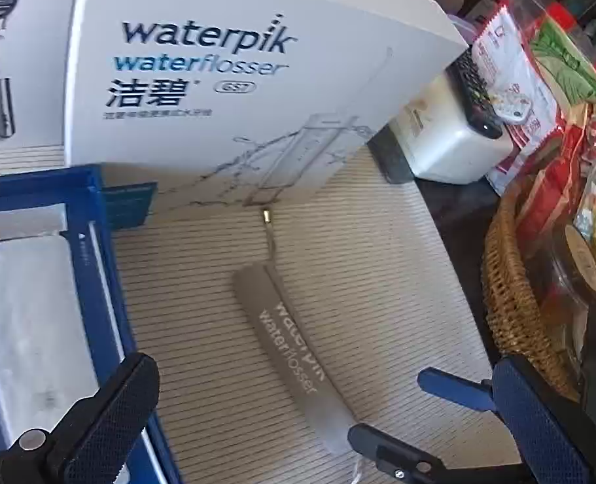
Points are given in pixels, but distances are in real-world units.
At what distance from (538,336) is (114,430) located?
1.173 ft

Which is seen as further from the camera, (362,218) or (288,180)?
(362,218)

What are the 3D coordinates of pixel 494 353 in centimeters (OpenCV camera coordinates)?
(20.9, 12.1, 38.5)

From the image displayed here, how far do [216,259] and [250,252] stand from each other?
1.17 inches

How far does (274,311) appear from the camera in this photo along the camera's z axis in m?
0.27

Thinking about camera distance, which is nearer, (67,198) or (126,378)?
(126,378)

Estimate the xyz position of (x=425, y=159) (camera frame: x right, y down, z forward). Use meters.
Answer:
(0.140, -0.092, 0.425)

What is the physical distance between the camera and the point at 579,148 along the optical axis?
0.37 m

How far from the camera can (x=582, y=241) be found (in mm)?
381

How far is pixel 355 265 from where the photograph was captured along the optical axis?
0.35m

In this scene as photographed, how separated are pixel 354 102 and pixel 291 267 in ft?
0.47

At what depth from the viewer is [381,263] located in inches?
14.33

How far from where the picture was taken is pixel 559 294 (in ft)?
1.18

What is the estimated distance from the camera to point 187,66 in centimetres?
15.2

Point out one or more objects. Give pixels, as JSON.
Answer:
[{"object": "open blue tray", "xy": [153, 428]}]

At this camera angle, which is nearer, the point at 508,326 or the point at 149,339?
the point at 149,339

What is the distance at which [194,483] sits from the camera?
0.21 m

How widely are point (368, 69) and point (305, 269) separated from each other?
17.1cm
